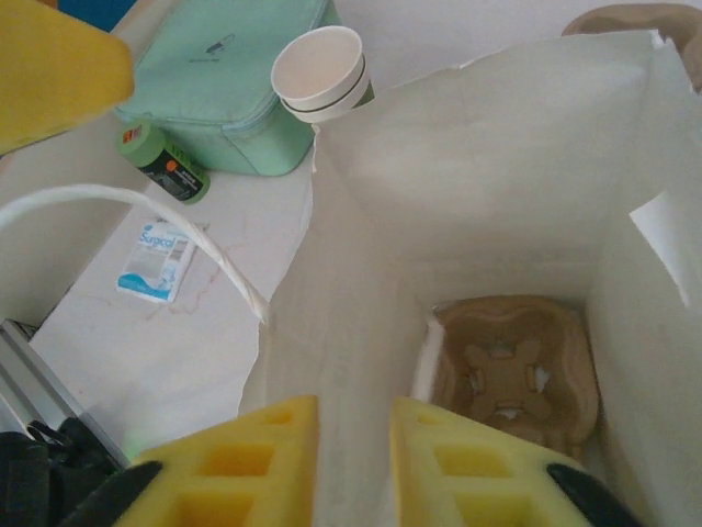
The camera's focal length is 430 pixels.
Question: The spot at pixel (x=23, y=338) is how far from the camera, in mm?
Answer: 555 mm.

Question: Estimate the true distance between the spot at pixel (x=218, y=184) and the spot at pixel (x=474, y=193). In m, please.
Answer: 0.427 m.

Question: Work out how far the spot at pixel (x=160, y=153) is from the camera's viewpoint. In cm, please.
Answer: 47.7 cm.

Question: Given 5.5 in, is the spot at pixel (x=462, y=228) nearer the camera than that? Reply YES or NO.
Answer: NO.

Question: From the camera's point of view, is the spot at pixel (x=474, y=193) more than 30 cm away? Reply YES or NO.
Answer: NO.

